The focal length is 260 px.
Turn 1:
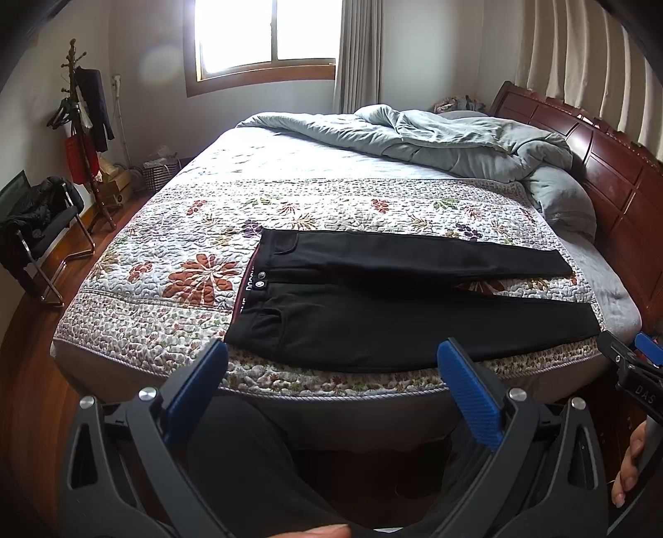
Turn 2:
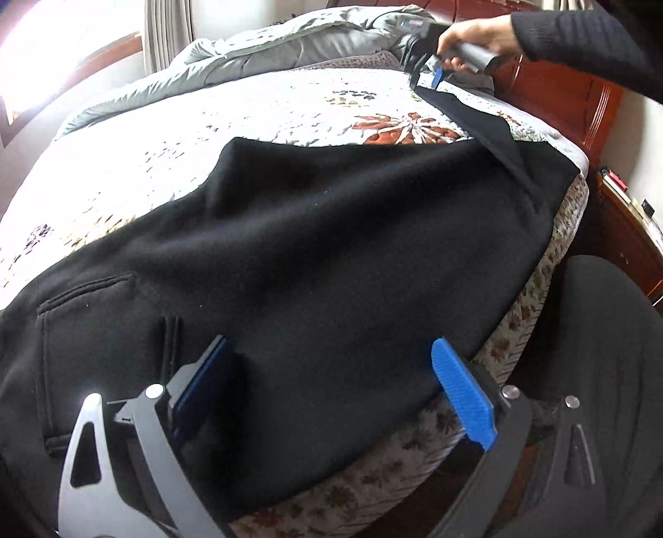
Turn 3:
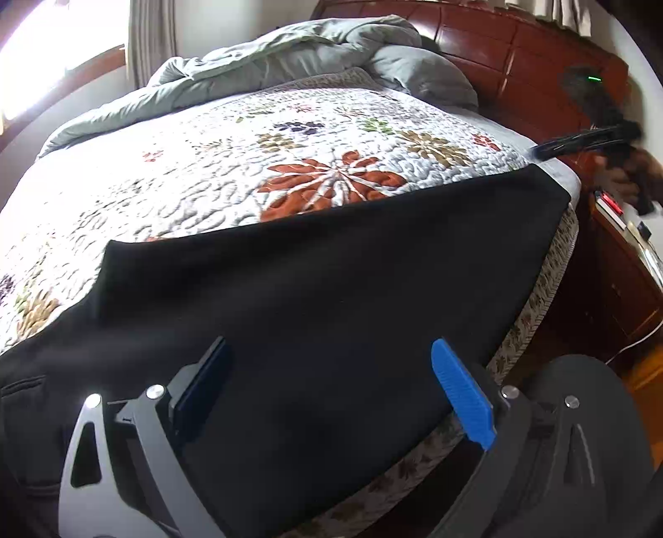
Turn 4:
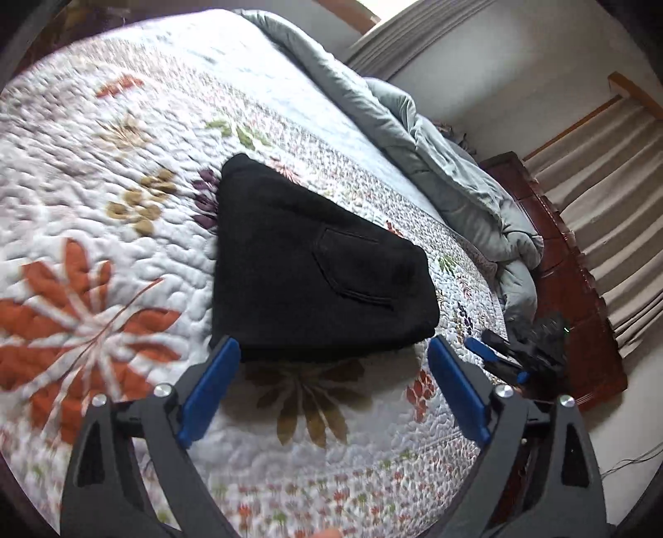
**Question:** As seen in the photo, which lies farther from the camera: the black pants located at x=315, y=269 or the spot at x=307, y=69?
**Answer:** the spot at x=307, y=69

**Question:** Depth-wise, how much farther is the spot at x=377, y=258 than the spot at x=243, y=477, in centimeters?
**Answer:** 16.9 cm

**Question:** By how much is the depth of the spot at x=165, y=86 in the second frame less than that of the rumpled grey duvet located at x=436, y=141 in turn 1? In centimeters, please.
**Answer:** 35.3 cm

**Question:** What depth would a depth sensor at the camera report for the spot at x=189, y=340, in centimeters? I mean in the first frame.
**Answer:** 39.8 cm

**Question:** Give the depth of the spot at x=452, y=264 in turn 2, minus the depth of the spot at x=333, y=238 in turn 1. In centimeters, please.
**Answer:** -47.4 cm

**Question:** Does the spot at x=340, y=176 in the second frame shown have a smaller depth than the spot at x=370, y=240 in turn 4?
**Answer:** yes

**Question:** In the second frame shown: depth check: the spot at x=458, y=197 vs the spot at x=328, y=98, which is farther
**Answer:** the spot at x=328, y=98

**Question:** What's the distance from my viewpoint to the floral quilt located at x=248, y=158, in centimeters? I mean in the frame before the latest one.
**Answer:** 29.4 cm

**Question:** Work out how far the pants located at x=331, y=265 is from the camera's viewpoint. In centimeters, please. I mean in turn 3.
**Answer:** 17.9 cm

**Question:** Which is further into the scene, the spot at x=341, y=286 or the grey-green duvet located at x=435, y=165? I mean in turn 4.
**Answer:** the grey-green duvet located at x=435, y=165

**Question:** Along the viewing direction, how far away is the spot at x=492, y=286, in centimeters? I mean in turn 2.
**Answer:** 13.5 cm

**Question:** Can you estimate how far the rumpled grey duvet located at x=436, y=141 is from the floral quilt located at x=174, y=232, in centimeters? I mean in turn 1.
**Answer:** 109.0 cm

